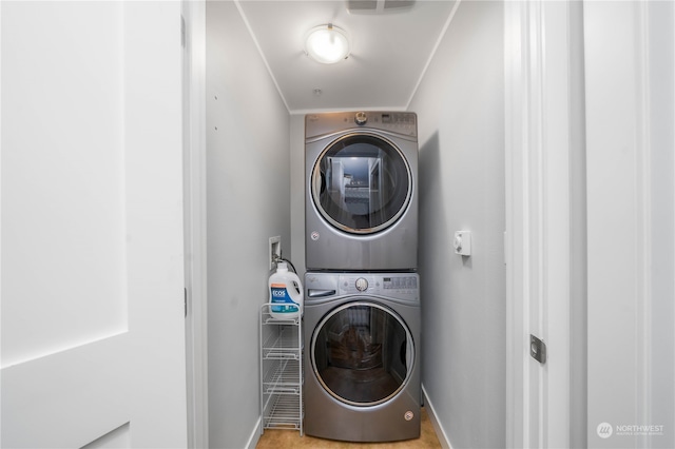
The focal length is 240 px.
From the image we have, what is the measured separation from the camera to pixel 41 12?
0.41 m

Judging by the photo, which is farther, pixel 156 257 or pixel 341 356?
pixel 341 356

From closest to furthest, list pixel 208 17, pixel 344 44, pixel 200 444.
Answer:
pixel 200 444, pixel 208 17, pixel 344 44

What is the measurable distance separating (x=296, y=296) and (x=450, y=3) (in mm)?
1758

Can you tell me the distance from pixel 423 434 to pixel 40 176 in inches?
77.2

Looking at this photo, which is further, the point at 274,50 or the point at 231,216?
the point at 274,50

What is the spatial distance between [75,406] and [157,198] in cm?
41

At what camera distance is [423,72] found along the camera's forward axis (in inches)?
67.7

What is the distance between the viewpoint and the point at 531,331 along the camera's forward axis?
642mm

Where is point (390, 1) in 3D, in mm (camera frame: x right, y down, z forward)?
(253, -1060, 1150)

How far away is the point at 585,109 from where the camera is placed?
532mm

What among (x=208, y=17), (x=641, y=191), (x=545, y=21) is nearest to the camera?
(x=641, y=191)

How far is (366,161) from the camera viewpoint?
148cm

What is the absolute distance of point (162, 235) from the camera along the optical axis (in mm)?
562

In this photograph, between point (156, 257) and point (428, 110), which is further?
point (428, 110)

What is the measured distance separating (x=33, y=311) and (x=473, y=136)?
1382 millimetres

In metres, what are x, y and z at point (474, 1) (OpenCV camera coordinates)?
(0.58, -0.95, 1.03)

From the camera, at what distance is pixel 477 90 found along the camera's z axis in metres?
1.01

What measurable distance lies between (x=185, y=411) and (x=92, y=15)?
0.88 m

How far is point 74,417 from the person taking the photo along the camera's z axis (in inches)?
17.3

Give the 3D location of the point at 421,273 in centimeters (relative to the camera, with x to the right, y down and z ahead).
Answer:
(61, 36, 178)

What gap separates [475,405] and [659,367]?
0.81 m

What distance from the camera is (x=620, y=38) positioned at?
0.45 metres
